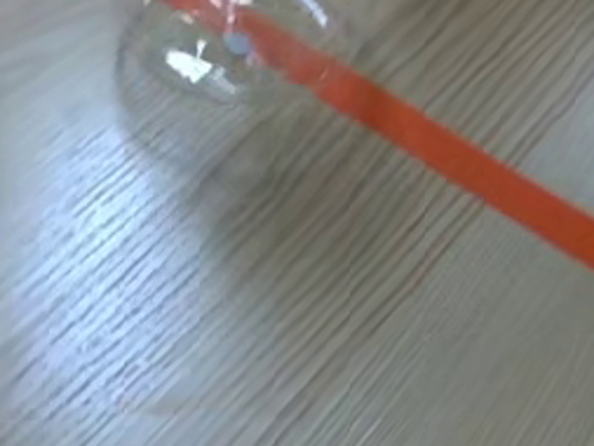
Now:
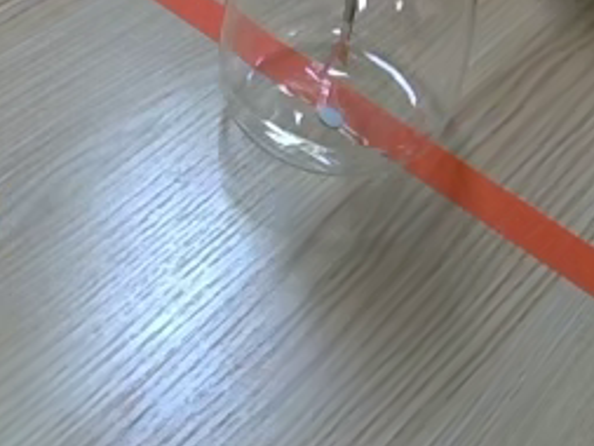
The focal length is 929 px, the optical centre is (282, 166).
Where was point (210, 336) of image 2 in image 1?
[104, 280]
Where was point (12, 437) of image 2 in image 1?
out of view
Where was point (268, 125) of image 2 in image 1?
[167, 54]
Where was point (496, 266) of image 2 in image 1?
[417, 196]
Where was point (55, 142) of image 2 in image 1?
out of view
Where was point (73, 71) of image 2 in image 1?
out of view
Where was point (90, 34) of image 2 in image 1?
out of view
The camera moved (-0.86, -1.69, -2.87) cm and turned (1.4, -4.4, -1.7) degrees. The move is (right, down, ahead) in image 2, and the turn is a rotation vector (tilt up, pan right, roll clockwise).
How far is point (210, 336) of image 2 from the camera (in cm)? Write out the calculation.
Same point in image 1: (104, 280)
Lens distortion: small
With the camera's turn undone = (104, 280) rotated by (-1.4, 4.4, 1.7) degrees = (173, 297)
Shift in y = 297 - 336 = -39 px
Pixels from centre = 297 - 166 = 131 px
Depth = (focal length × move down - pixels from centre × move ahead) / shift = (929 × (-1.69) - 131 × (-2.87)) / (-39) = (-1570.01 - (-375.97)) / (-39) = -1194.04 / (-39) = 30.6 cm
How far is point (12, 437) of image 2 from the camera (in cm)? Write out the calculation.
Same point in image 1: out of view, so can't triangulate
Depth by eye ≈ 28.1 cm
